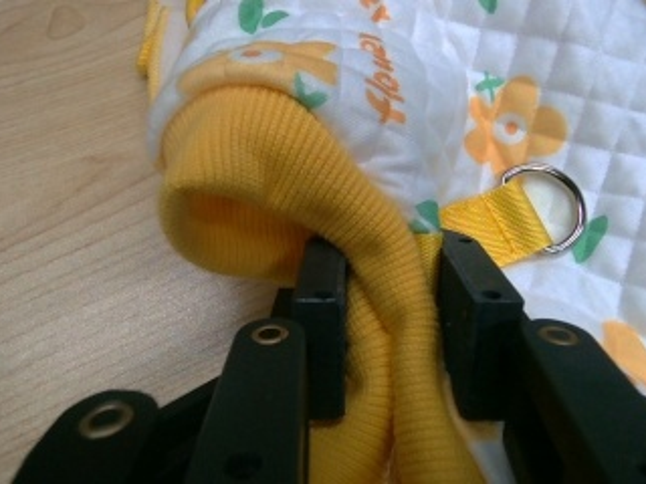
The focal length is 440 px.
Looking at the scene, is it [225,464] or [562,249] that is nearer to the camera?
[225,464]

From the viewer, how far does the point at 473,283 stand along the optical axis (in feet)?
0.243

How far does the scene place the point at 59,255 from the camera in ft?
0.378

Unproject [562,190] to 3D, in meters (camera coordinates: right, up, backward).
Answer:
(0.063, 0.013, -0.111)

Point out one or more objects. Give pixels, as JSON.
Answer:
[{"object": "metal ring", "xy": [546, 208]}]

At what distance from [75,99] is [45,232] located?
4.4 cm

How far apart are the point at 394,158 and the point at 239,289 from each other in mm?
54

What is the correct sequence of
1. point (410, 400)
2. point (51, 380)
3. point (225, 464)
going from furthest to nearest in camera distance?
point (51, 380)
point (410, 400)
point (225, 464)

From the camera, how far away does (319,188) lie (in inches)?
2.98

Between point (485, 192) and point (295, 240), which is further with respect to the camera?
point (485, 192)

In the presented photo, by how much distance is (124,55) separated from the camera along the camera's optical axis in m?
0.143

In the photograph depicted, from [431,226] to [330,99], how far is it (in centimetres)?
3.3

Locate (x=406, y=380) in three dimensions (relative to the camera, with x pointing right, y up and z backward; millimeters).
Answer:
(15, -25, -79)

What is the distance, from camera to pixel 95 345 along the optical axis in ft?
0.349

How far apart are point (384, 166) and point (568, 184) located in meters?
0.059

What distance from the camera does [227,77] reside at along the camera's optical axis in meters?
0.074

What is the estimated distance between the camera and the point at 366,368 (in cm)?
8.3

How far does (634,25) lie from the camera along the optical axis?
105 millimetres
